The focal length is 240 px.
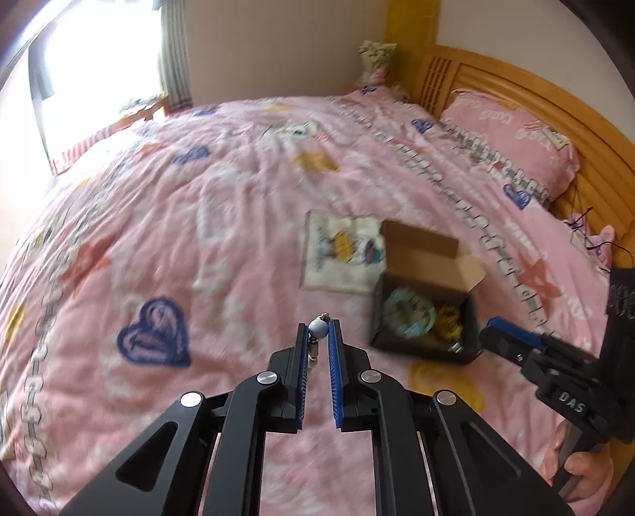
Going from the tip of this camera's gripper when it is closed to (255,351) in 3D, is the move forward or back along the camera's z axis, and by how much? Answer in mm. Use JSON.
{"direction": "forward", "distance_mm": 151}

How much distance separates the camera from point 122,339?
10.12 inches

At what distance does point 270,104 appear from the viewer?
93.8cm

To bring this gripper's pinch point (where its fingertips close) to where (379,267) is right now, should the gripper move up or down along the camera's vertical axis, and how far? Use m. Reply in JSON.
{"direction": "up", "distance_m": 0.043}

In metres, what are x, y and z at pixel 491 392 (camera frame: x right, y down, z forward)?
(0.238, 0.162, 0.238)

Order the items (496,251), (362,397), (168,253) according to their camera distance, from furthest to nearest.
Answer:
(496,251)
(168,253)
(362,397)

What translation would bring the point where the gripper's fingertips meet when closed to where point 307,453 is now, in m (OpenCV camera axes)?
(-0.009, 0.158, 0.079)

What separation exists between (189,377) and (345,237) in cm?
32.1

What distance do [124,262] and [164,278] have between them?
4.31 inches

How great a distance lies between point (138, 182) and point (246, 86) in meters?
1.38

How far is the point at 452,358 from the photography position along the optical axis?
0.26m

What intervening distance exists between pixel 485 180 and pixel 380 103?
0.74 meters

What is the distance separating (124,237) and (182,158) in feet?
1.12

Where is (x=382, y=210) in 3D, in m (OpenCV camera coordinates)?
(0.132, -0.122, 0.458)

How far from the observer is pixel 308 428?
0.23 metres

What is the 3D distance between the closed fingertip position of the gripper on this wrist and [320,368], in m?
0.16

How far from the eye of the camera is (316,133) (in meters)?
0.70

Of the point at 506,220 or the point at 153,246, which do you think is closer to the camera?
the point at 153,246

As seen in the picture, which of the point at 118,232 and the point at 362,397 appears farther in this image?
the point at 118,232

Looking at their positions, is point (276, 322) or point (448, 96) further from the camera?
point (448, 96)

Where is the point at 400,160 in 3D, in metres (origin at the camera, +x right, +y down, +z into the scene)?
(0.236, -0.313, 0.602)

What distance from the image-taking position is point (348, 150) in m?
0.63

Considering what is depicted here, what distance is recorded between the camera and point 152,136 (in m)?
0.73

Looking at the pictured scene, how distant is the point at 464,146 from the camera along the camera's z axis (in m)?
0.77

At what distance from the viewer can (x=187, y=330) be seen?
0.28m

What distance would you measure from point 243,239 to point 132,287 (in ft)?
0.67

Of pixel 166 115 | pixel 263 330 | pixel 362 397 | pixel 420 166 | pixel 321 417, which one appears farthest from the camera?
pixel 166 115
